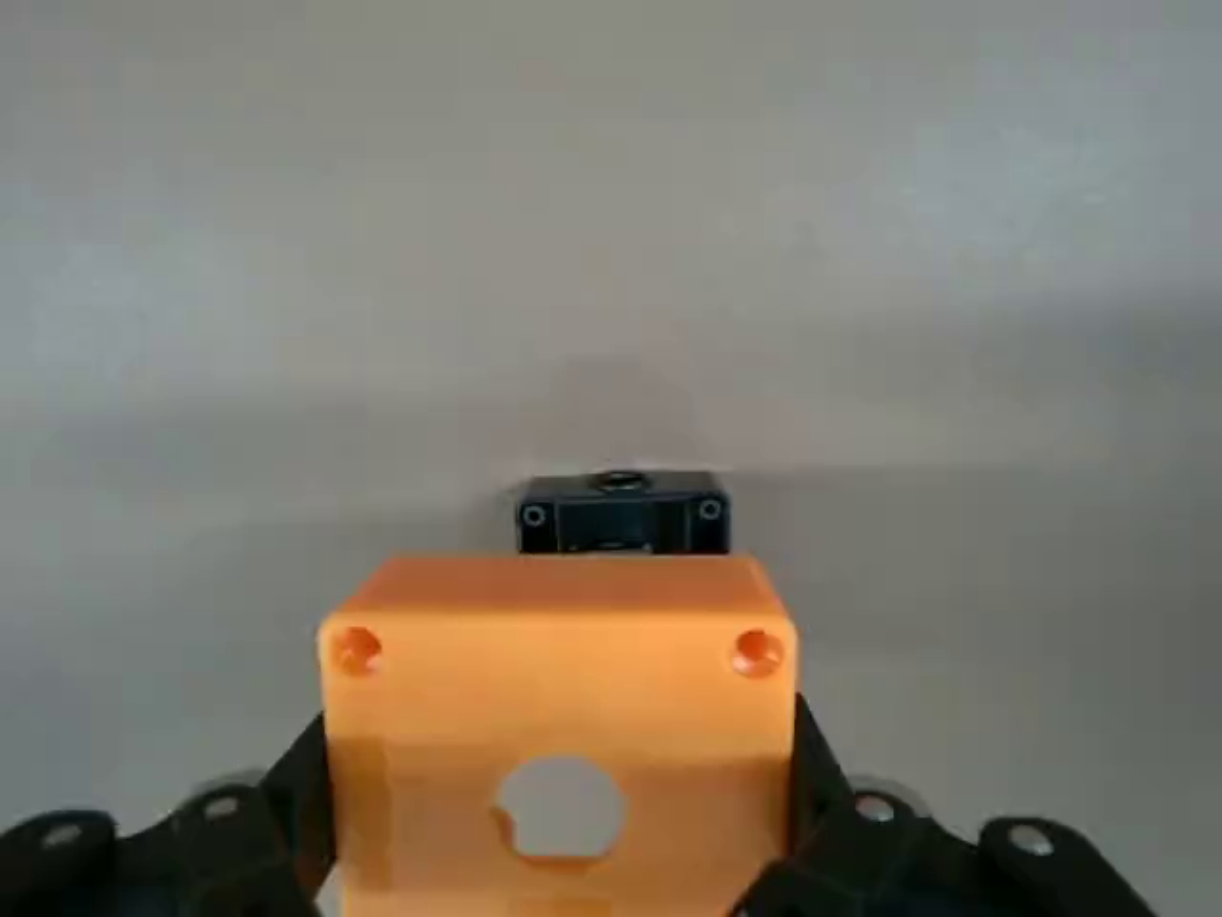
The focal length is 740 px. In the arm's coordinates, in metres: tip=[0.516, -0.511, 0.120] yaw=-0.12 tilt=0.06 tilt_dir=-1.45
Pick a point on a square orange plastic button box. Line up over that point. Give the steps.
Square orange plastic button box: pixel (558, 723)
Where the gripper would land: (592, 544)
Offset right in the image ≈ 0.000 m
Offset up in the image ≈ 0.017 m, after correcting for the viewing angle (in raw pixels, the point is below the landing spot)
Image right, in the arm's axes = (cos(yaw), sin(yaw)) = (cos(-0.12), sin(-0.12)) = (0.993, -0.120)
Image up, in the arm's axes = (-sin(yaw), cos(yaw)) = (0.120, 0.993)
Move = offset right × image right + offset up × image up = 0.000 × (0.993, -0.120) + 0.017 × (0.120, 0.993) = (0.002, 0.017) m
New position = tip + move = (0.516, -0.511) + (0.002, 0.017) = (0.518, -0.494) m
Distance to move = √(0.002² + 0.017²) = 0.017 m
Already lined up (within 0.02 m)? 0.017 < 0.02, so yes
